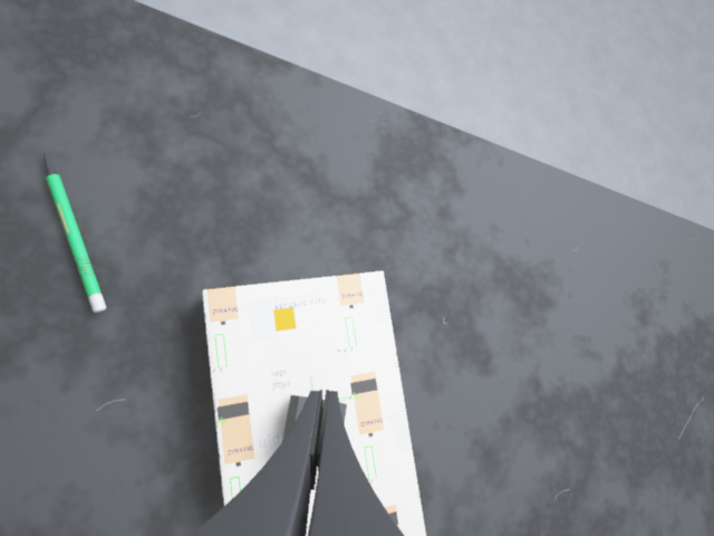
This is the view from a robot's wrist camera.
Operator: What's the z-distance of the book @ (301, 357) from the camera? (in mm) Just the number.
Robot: 320
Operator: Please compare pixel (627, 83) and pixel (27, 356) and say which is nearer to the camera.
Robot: pixel (27, 356)
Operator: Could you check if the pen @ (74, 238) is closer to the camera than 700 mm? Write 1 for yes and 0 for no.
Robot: 1
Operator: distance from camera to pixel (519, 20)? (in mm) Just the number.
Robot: 1337
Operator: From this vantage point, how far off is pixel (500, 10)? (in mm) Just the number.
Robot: 1323
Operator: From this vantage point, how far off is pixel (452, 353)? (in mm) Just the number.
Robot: 391
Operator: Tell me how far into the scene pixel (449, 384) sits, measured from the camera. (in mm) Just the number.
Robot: 385
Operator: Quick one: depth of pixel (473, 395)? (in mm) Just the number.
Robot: 389
